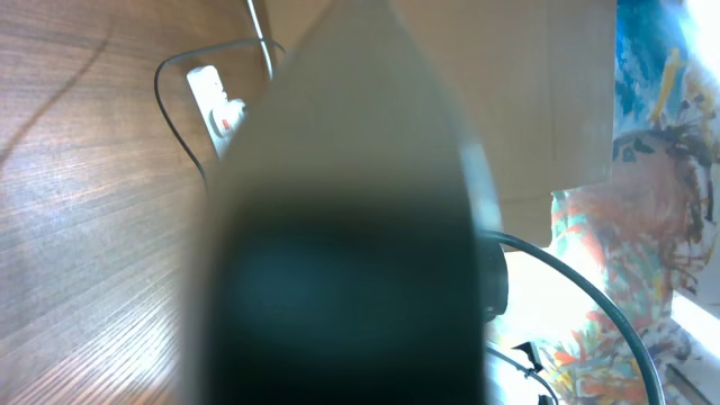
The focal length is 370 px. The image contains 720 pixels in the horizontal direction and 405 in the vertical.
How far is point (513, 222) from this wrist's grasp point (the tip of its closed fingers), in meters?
0.95

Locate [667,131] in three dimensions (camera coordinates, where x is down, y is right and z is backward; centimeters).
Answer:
(-43.9, 186.6, -219.1)

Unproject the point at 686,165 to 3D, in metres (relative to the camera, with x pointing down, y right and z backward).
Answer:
(-0.230, 2.007, -2.219)

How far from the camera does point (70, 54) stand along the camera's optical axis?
0.36 meters

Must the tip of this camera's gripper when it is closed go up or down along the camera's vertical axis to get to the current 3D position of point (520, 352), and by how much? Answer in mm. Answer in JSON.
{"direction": "down", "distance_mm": 135}

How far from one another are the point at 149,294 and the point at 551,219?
912 mm

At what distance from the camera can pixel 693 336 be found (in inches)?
89.80

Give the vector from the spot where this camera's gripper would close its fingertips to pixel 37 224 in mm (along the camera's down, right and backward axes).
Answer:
(-15, -278, -217)

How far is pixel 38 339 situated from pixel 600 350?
10.724ft

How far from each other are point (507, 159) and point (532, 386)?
0.63 metres

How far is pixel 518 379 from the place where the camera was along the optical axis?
38.4 centimetres

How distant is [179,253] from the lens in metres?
0.49

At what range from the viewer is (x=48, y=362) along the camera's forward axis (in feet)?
1.02

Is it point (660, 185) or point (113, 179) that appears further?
point (660, 185)

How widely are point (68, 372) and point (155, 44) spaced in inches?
15.59

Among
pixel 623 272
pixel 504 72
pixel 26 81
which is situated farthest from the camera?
pixel 623 272

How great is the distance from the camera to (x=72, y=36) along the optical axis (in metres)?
0.36

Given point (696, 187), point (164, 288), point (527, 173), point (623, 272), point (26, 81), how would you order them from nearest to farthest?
point (26, 81), point (164, 288), point (527, 173), point (696, 187), point (623, 272)

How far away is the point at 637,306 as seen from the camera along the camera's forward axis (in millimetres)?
2498

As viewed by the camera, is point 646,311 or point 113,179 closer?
point 113,179

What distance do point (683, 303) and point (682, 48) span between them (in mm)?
1563

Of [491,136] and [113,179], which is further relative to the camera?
[491,136]

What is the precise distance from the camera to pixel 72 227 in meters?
0.34

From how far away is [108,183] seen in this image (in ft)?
1.27

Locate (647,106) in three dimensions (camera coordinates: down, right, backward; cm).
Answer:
(-58.6, 173.3, -217.9)

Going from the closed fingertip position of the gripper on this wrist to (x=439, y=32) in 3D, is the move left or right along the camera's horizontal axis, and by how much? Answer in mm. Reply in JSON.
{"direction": "right", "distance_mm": 180}

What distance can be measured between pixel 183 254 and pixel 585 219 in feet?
8.52
